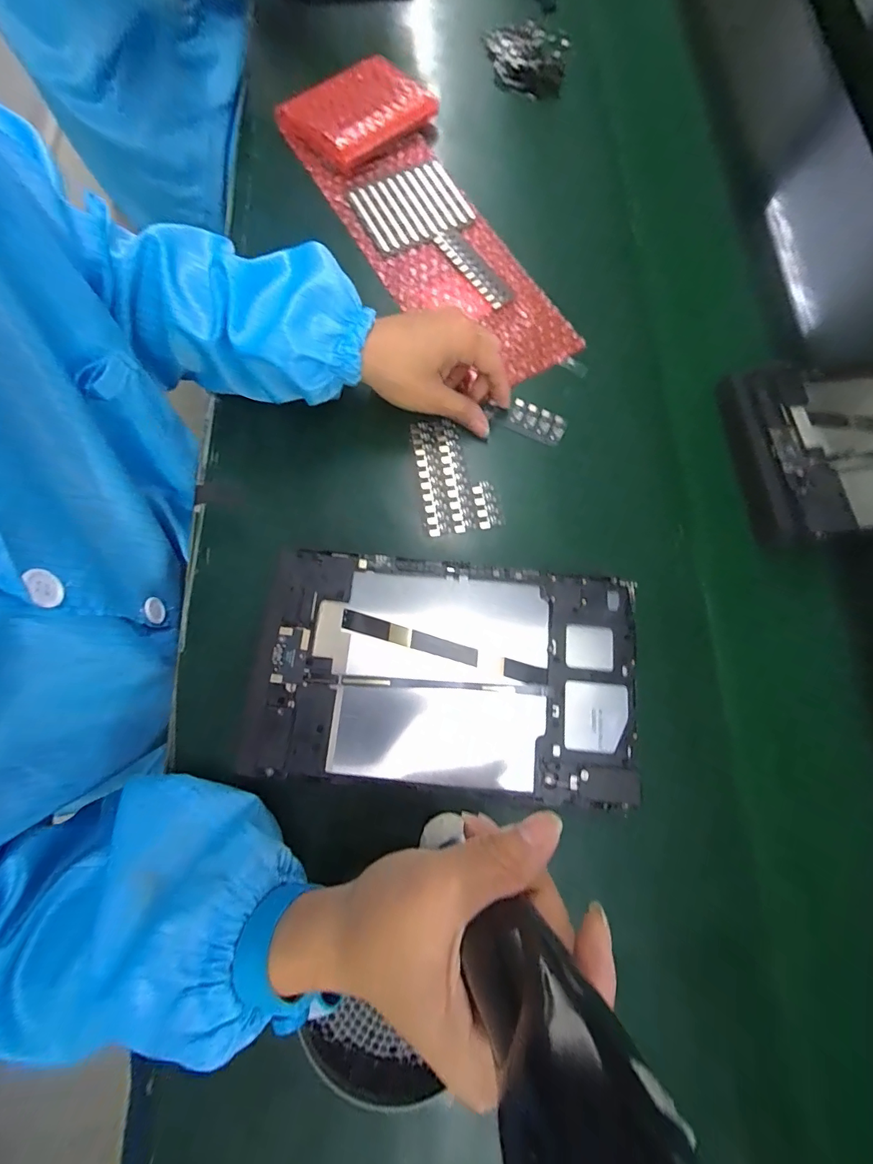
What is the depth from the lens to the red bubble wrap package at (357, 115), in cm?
41.9
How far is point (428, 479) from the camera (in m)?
0.349
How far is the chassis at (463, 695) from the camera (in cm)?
29.2
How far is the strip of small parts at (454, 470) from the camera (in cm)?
35.1
